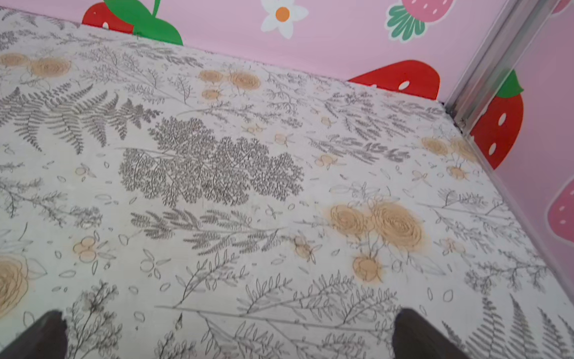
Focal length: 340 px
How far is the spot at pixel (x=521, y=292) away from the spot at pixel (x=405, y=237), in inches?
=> ~3.2 in.
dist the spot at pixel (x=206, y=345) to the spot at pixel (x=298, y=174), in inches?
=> ~6.1 in.
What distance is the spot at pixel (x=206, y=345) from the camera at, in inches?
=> ~7.4 in.
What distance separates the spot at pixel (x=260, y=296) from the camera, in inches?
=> ~8.5 in.
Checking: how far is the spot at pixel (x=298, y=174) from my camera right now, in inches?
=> ~11.9 in.
